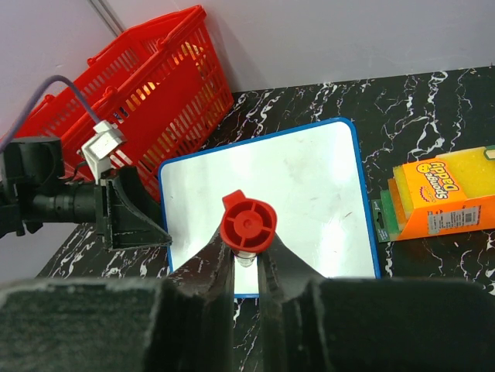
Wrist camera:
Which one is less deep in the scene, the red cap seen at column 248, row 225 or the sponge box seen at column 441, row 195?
It's the red cap.

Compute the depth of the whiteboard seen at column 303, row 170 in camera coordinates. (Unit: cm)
The whiteboard seen at column 303, row 170 sits about 38.6 centimetres away.

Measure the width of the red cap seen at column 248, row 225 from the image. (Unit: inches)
0.7 inches wide.

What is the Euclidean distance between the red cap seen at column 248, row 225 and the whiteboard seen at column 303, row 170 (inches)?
Just about 11.5 inches.

